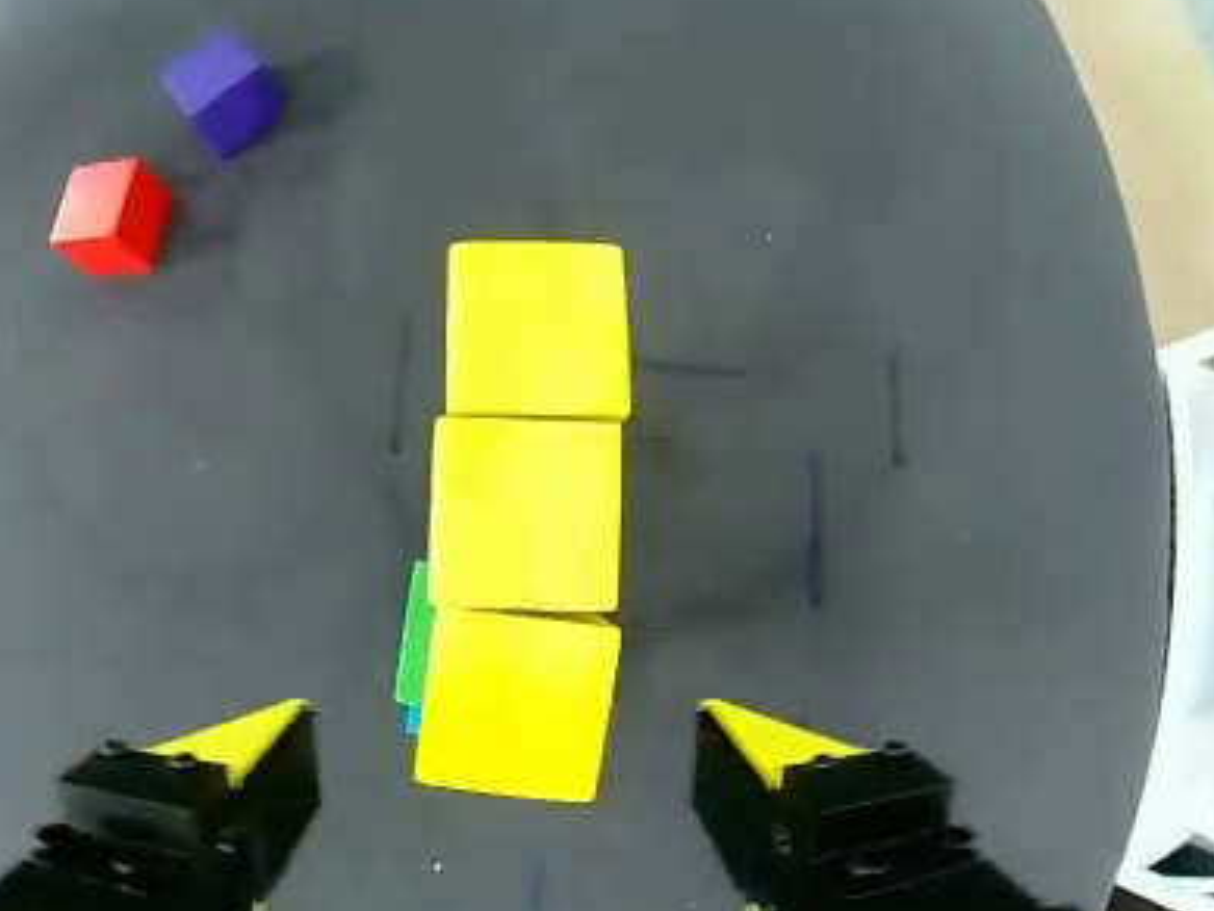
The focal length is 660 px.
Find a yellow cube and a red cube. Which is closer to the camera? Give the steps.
Yellow cube: at (532, 304), depth ≈ 10.7 cm
Red cube: at (110, 226), depth ≈ 16.7 cm
Compare the depths: 10.7 < 16.7
Answer: yellow cube
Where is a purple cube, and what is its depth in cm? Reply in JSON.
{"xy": [220, 85], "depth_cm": 17.4}
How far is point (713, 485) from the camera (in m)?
0.195
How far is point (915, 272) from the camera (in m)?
0.205
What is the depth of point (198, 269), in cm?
19.7
